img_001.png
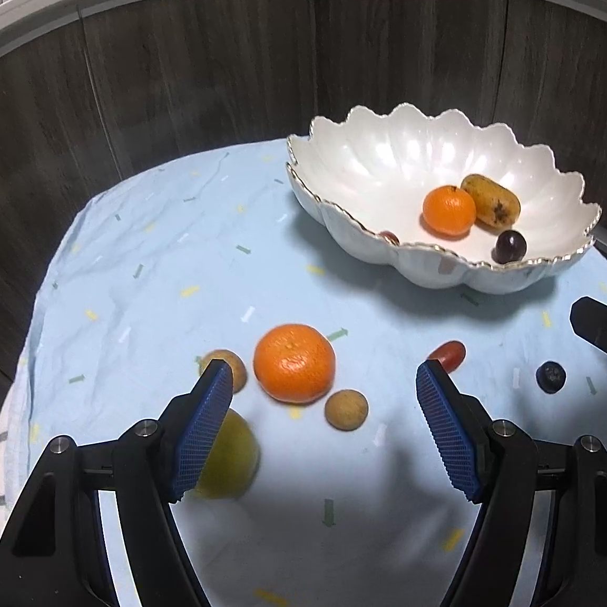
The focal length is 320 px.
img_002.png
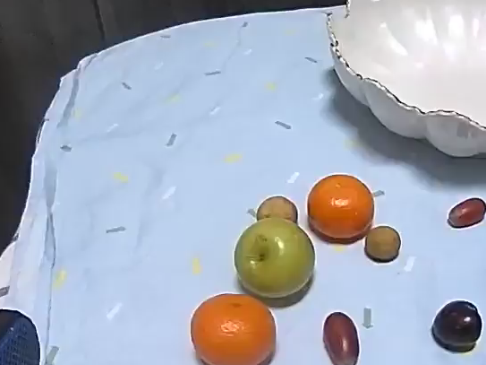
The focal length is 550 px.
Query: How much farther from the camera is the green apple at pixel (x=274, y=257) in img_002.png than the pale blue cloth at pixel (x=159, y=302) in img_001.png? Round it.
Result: 0.09 m
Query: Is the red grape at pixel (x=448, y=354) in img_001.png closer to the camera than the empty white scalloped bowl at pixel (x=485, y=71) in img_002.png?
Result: Yes
